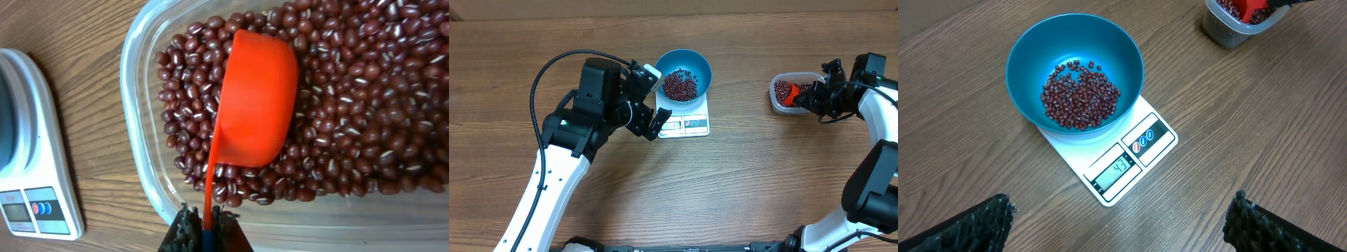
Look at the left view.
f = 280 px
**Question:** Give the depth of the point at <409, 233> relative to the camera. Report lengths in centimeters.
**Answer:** 15.1

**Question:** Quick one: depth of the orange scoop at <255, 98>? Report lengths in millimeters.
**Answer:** 111

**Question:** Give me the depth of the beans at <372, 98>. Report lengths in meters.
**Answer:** 0.125

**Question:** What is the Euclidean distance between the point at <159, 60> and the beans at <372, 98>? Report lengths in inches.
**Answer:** 3.9

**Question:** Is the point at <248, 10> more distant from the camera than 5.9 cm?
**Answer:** Yes.

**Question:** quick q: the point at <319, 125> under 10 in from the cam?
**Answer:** Yes.

